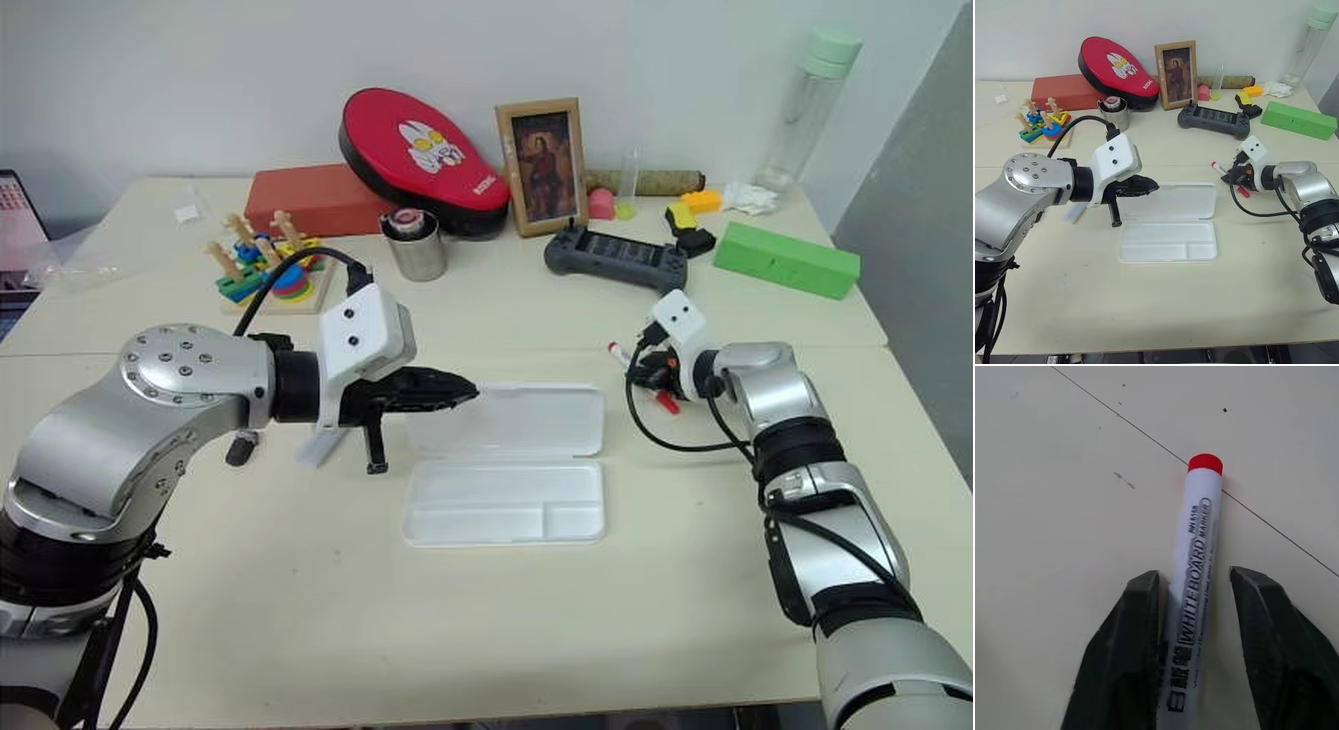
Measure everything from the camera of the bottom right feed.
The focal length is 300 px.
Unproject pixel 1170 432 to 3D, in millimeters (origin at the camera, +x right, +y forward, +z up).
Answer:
(7, 143, 56)

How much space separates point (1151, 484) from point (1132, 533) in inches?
1.01

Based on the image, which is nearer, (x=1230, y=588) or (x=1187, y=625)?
(x=1187, y=625)

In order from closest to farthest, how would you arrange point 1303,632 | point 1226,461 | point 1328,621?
point 1303,632 < point 1328,621 < point 1226,461

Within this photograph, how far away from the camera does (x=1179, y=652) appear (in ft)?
0.282

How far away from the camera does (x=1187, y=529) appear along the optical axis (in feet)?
0.343

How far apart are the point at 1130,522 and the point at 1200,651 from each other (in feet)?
0.193

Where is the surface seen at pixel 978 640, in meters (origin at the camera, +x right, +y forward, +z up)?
(-0.062, 0.104, -0.032)

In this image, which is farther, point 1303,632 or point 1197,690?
point 1197,690

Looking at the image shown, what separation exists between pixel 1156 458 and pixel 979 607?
0.094 m

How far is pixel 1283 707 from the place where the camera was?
0.062 meters

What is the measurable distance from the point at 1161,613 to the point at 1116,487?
6.0 centimetres

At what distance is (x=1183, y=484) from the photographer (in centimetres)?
13.1

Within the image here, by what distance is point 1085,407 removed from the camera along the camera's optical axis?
5.97 inches

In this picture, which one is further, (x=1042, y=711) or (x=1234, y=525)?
(x=1234, y=525)

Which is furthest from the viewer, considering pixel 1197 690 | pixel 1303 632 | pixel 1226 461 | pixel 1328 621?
pixel 1226 461

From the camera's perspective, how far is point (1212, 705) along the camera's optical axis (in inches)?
3.71

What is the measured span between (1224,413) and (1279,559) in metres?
0.081

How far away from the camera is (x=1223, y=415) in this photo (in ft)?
0.484

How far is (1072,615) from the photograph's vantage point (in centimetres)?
10.6

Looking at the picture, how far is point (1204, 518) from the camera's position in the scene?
105 mm

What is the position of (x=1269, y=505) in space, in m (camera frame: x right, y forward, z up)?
(0.048, 0.126, 0.018)
